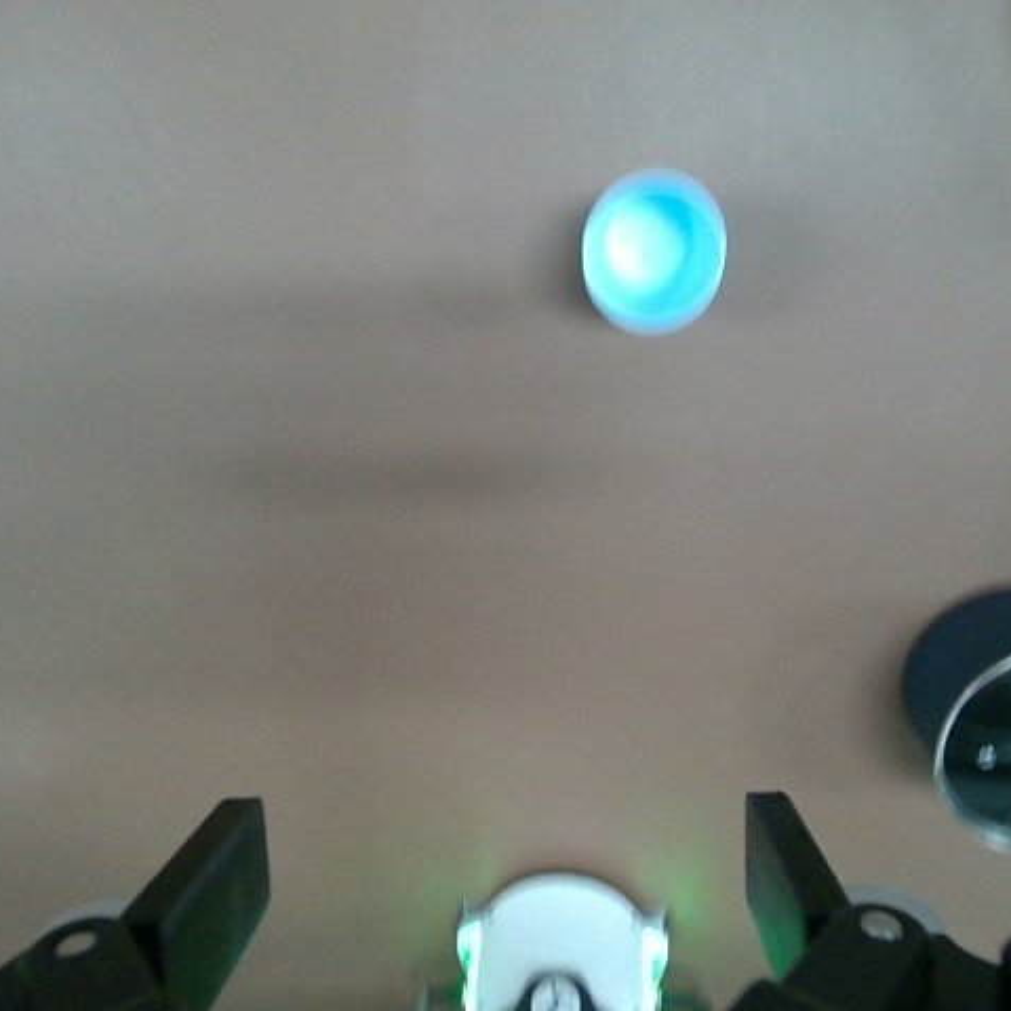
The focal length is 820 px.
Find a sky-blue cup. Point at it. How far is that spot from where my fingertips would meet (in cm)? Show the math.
Where the fingertips would meet: at (509, 805), depth: about 16.4 cm
Sky-blue cup: at (653, 241), depth: about 48.9 cm
Ahead = object depth - fingertip depth = 48.9 - 16.4 = 32.5 cm
Right of the fingertips: about 6.5 cm
Down from the fingertips: about -22.0 cm
Straight-line distance = sqrt(ahead^2 + right^2 + down^2) = sqrt(32.5^2 + 6.5^2 + (-22.0)^2) = 39.8 cm
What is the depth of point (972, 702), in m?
0.56
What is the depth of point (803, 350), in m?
0.53
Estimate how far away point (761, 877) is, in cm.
13.7
